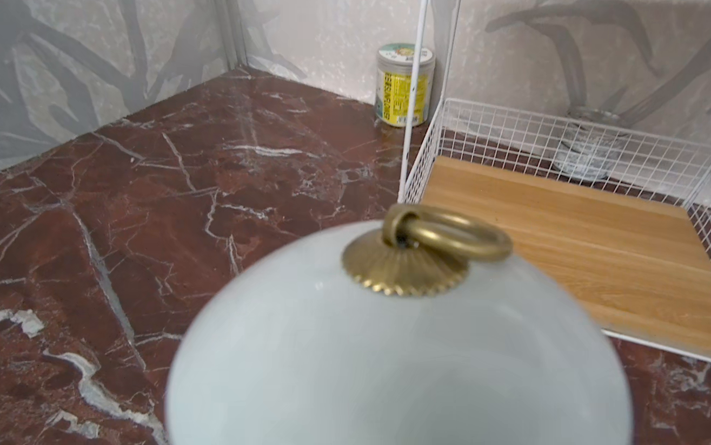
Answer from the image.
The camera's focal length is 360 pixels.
depth of the spot at pixel column 494, row 32
a. 8.7 inches b. 12.8 inches c. 18.7 inches
c
Find the distance between the spot at pixel column 333, row 13 and the camera.
a. 15.1 inches b. 34.6 inches c. 22.9 inches d. 10.0 inches
c
The spot at pixel column 516, row 120 is how far from the camera?
a. 9.7 inches b. 2.2 inches c. 4.6 inches d. 20.3 inches
d
Could you estimate how far the spot at pixel column 354, row 157 is from the camera?
a. 18.8 inches b. 8.7 inches
a
The spot at pixel column 320, row 122 — depth?
a. 12.1 inches b. 3.9 inches c. 6.9 inches d. 21.3 inches
d
Looking at this photo, what's the depth of the spot at pixel column 326, row 158?
a. 18.8 inches b. 8.7 inches c. 40.2 inches d. 86.3 inches
a
Give me the range from the camera to the spot at pixel column 567, row 83.
a. 18.0 inches b. 9.5 inches
a
